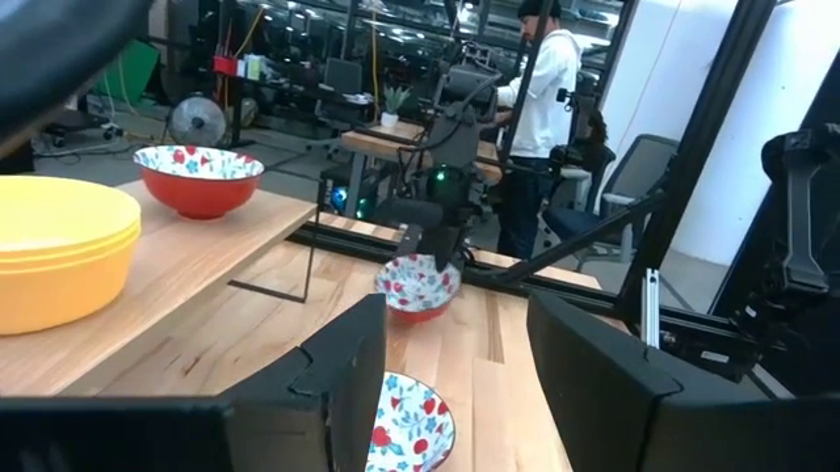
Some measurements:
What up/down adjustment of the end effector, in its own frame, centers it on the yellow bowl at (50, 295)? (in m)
It's 0.050 m down.

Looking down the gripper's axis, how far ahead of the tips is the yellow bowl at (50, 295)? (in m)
The yellow bowl at (50, 295): 0.105 m.

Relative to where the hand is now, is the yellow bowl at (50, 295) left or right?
Hmm, left.

